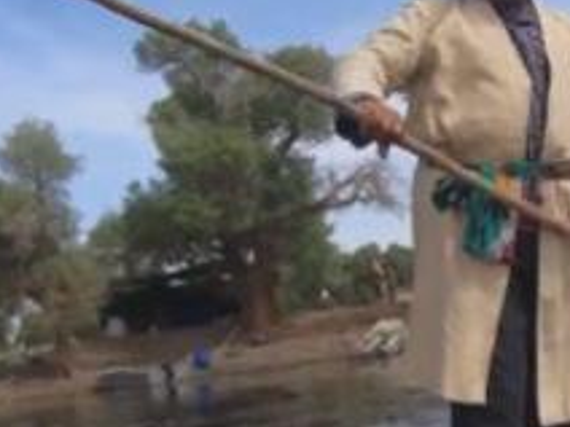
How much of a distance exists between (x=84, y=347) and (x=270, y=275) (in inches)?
258

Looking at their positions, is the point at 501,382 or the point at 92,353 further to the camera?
the point at 92,353

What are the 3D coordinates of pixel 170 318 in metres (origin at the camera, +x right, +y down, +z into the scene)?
(-4.09, 3.75, 47.96)

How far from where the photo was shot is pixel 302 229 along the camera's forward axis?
44106 mm

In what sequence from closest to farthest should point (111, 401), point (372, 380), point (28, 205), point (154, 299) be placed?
point (372, 380) → point (111, 401) → point (28, 205) → point (154, 299)

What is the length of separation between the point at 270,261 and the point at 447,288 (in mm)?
40505

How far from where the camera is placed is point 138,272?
4706 cm

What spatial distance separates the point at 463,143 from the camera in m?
3.32

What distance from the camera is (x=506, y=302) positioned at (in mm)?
3238

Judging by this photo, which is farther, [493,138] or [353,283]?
[353,283]

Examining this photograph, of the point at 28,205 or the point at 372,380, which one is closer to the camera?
the point at 372,380

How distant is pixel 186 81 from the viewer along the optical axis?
144ft

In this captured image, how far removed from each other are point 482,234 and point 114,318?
45445mm

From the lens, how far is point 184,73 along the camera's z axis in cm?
4374

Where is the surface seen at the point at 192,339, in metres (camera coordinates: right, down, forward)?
(-3.10, 4.22, 44.70)

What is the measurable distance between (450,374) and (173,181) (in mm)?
39491

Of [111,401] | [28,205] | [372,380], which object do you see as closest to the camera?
[372,380]

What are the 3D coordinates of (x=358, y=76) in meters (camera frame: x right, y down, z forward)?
(0.17, -0.32, 3.15)

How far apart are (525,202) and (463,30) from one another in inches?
18.5

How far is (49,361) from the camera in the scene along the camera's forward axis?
41.3 m

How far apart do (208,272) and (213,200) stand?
17.5ft

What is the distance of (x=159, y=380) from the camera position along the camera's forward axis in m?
35.2

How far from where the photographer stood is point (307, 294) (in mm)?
48856
